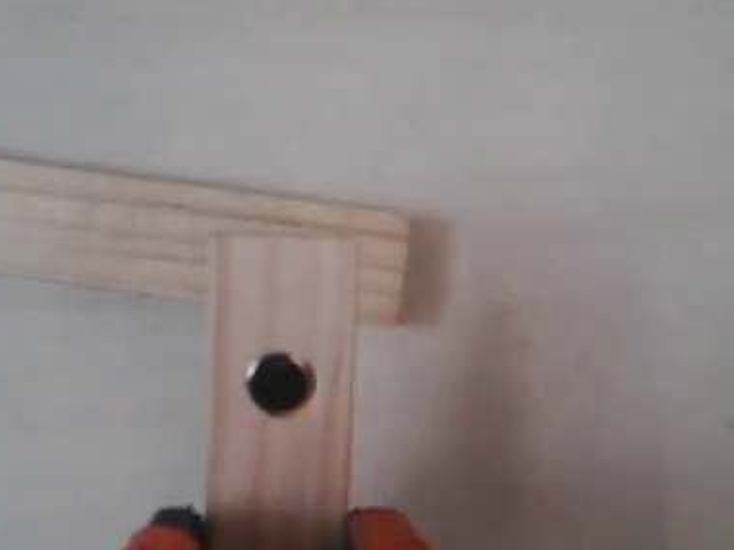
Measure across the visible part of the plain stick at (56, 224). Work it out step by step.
True size ≈ 1.8 cm
Opposite edges: (49, 278), (64, 167)
Apparent size = sqrt((64 - 49)^2 + (278 - 167)^2) = 112 px
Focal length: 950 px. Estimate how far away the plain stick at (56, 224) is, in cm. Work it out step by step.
Depth = focal length * true size / apparent size = 950 * 1.8 / 112 = 15.3 cm
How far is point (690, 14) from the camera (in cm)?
14.9
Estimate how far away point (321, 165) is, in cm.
15.1
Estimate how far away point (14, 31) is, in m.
0.153
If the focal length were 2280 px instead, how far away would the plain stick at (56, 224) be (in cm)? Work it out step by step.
Depth = focal length * true size / apparent size = 2280 * 1.8 / 112 = 36.6 cm
